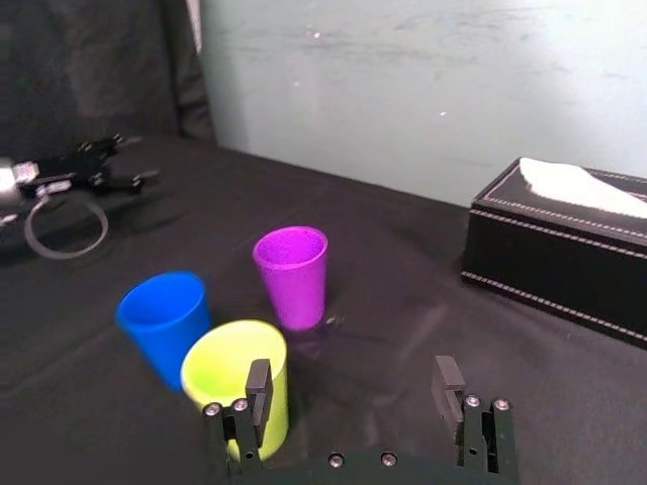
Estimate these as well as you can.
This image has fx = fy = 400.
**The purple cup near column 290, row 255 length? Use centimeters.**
9.7 cm

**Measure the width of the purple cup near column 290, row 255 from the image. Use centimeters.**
5.4 cm

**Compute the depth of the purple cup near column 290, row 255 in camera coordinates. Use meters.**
0.391 m

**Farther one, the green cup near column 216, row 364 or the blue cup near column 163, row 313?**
the blue cup

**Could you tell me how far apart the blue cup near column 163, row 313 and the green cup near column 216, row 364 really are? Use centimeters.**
9.7 cm

